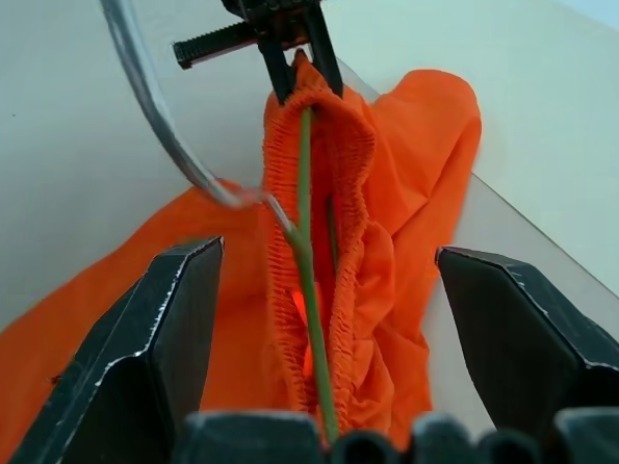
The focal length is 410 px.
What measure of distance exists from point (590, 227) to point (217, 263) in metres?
0.32

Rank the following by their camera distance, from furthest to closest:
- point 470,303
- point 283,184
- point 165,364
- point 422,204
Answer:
point 422,204 > point 283,184 > point 470,303 > point 165,364

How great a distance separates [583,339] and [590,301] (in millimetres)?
262

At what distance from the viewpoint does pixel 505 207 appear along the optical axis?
31.7 centimetres

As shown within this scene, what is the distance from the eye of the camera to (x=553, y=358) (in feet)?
0.20

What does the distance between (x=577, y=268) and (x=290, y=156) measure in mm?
244

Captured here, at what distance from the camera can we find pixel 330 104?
0.16 meters

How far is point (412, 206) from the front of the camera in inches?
10.57

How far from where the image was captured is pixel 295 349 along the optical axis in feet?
0.43

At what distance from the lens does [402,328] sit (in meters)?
0.24

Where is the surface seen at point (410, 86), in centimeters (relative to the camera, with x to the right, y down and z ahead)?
(8.5, -12.3, 34.5)

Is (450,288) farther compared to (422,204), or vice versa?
(422,204)

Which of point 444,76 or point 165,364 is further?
point 444,76

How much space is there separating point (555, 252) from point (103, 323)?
31.5 cm

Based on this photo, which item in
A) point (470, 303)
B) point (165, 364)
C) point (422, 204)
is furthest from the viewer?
point (422, 204)

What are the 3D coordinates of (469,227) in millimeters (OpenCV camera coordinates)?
(115, -3, 294)

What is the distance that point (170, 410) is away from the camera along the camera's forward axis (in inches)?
2.45

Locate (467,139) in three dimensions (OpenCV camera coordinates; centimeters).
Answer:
(12.5, -7.3, 32.5)

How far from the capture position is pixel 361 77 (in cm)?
39.4

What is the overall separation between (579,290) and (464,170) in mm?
115

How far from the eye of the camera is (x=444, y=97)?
33.4cm

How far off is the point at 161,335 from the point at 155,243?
0.652ft

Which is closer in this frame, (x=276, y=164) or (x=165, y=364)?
(x=165, y=364)
